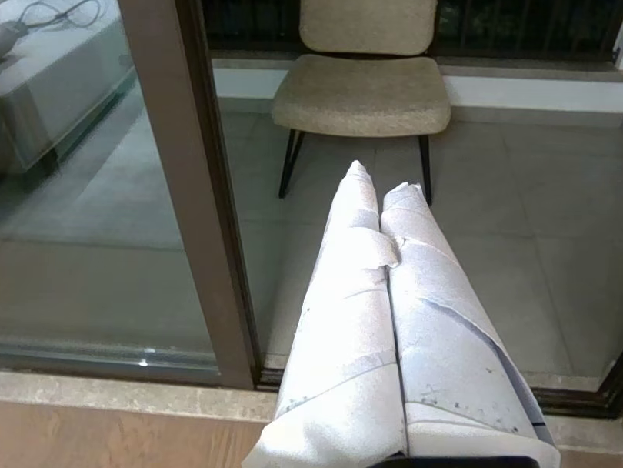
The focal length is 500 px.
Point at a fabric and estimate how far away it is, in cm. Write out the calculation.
Pixel: (343, 97)
Endpoints: (276, 94), (448, 98)
Span in the image = √((448 − 276)² + (98 − 94)²) = 172 px
Physical span ≈ 61.8 cm
Depth = focal length × physical span / span in the image = 500 × 61.8 / 172 = 179.7 cm
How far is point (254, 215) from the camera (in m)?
1.892
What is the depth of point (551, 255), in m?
1.747
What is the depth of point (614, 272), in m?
1.691
